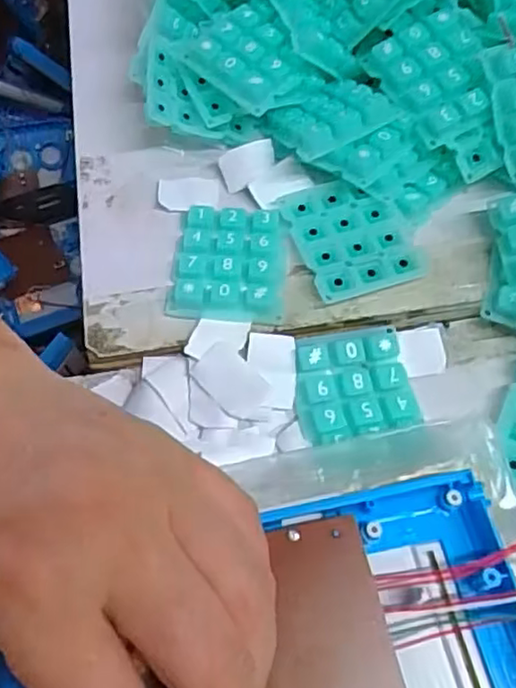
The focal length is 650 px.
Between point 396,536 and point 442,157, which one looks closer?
point 396,536

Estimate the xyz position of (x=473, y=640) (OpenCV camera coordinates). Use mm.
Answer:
(64, 88, 215)

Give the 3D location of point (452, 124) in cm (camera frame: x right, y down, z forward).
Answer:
(8.7, -9.9, 28.8)

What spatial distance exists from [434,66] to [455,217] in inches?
2.74

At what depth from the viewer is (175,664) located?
0.161m

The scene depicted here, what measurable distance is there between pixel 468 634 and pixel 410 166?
7.36 inches

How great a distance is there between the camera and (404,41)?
296mm

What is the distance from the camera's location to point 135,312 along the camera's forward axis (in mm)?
280

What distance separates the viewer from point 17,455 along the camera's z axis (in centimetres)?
17.6

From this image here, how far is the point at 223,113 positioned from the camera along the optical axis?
0.982ft

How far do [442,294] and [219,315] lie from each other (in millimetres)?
96

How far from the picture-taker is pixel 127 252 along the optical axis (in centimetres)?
29.2

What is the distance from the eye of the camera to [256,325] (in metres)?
0.275

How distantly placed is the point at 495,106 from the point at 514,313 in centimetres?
9.2

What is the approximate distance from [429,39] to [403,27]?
14 mm

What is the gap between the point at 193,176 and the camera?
12.30 inches

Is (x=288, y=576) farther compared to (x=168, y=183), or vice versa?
(x=168, y=183)

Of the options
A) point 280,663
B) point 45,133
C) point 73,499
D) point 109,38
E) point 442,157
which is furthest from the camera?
point 45,133

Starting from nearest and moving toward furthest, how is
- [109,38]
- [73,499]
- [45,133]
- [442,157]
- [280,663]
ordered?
[73,499] → [280,663] → [442,157] → [109,38] → [45,133]

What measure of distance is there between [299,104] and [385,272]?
96 mm

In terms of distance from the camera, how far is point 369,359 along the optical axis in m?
0.277

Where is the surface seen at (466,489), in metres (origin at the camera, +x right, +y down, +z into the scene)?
(0.067, 0.046, 0.227)
